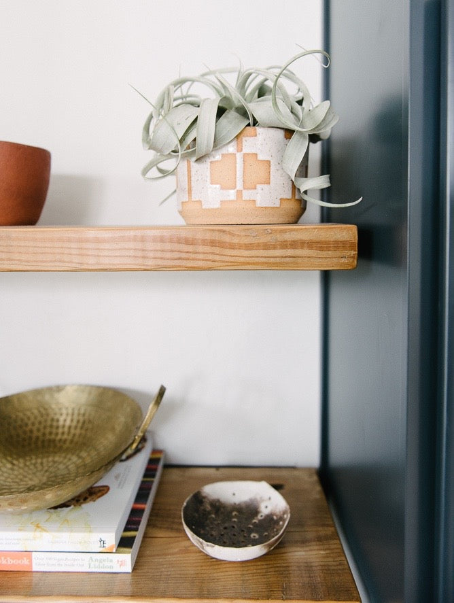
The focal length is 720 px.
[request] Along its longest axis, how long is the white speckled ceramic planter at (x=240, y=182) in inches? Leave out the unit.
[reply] 5.1
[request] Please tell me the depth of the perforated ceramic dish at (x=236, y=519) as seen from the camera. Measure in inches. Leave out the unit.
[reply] 33.0
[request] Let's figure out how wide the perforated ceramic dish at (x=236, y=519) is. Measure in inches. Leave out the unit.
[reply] 4.8
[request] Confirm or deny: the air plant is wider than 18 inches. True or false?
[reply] False
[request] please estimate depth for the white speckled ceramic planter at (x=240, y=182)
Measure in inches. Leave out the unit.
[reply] 27.7
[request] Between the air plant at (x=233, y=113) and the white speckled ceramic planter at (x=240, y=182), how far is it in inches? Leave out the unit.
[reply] 2.7
